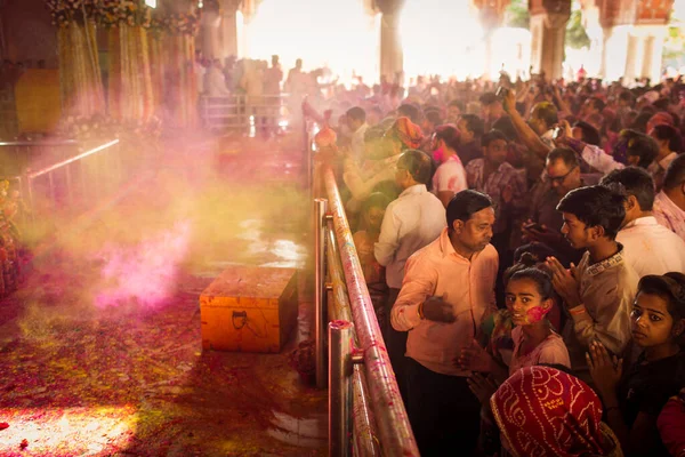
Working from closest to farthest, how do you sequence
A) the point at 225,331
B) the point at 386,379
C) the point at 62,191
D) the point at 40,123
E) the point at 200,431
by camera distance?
1. the point at 386,379
2. the point at 200,431
3. the point at 225,331
4. the point at 62,191
5. the point at 40,123

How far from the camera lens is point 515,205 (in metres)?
5.65

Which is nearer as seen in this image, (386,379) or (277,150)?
(386,379)

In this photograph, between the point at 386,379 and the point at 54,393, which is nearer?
the point at 386,379

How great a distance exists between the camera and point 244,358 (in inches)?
201

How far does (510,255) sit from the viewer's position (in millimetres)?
5793

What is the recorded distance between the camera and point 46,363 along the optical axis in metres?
4.99

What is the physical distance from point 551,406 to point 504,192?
3836 mm

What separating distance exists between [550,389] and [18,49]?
1397 centimetres

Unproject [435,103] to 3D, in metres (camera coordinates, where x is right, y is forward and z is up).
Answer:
(2.26, 14.89, 3.04)

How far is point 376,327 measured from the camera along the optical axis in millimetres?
2088

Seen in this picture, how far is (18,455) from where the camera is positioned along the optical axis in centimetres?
380

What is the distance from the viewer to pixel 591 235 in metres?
3.12

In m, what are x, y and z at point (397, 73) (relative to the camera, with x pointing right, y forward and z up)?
(2.00, 22.11, 5.59)

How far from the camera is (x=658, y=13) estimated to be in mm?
26328

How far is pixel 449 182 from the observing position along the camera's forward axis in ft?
17.5

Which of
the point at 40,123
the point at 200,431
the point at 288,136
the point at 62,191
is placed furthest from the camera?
the point at 288,136

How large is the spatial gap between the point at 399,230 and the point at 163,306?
310 cm

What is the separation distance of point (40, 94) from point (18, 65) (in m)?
0.69

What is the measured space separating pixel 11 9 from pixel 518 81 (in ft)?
37.2

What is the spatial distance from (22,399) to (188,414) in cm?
128

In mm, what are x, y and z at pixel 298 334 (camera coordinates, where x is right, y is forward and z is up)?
(-399, 5551, -958)

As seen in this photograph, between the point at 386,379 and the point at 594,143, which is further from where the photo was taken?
the point at 594,143
